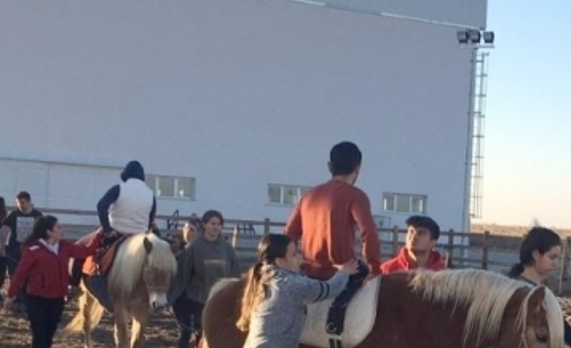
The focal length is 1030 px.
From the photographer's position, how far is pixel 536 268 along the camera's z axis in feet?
18.3

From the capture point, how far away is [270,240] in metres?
5.18

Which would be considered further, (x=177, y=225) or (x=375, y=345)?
(x=177, y=225)

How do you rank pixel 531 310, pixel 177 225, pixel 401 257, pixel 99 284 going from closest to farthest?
pixel 531 310 < pixel 401 257 < pixel 99 284 < pixel 177 225

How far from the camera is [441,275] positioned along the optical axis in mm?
5426

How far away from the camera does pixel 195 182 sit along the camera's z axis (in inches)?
1295

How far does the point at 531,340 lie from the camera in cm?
499

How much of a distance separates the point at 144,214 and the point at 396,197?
86.6 ft

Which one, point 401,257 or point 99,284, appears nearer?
point 401,257

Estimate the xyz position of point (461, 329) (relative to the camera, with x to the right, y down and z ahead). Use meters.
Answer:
(0.91, 0.80, 5.23)

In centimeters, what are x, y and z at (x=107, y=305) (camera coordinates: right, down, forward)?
(-171, 127, 995)

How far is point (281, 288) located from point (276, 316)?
5.7 inches

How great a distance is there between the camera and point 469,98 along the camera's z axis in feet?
122

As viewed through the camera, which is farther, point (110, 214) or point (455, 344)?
point (110, 214)

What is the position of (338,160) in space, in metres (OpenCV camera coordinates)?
(0.30, -0.08, 5.75)

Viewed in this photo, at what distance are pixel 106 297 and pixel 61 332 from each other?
10.5 feet

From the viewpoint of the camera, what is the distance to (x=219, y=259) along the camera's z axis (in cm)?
985

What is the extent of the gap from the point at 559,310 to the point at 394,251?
66.1ft

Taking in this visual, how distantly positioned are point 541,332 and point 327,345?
1110 millimetres

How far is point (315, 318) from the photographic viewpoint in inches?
213

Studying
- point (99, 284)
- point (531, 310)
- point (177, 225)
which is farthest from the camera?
point (177, 225)

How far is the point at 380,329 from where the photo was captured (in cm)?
534

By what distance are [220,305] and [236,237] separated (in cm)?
1604
